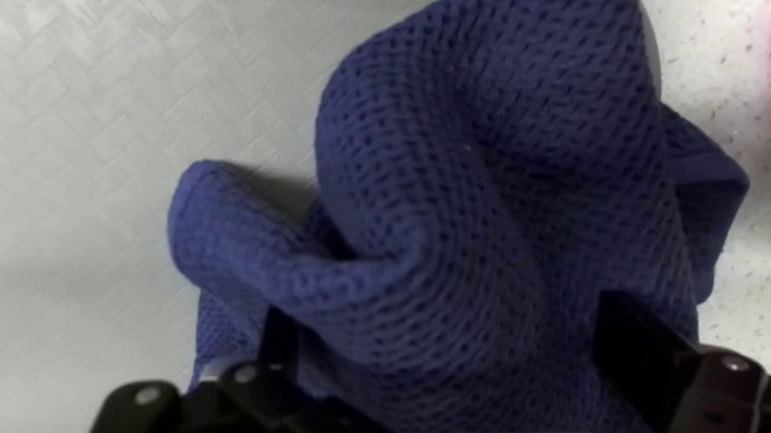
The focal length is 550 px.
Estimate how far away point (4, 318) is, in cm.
20.8
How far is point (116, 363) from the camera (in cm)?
21.5
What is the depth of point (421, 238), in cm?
11.8
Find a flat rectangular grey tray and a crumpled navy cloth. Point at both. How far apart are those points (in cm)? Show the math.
Flat rectangular grey tray: pixel (41, 214), depth: about 19.4 cm
Crumpled navy cloth: pixel (496, 214), depth: about 12.7 cm
Offset across the image: about 14.1 cm
Depth offset = 19.4 - 12.7 = 6.7 cm
Straight-line distance = sqrt(offset across the image^2 + depth offset^2) = sqrt(14.1^2 + 6.7^2) = 15.6 cm
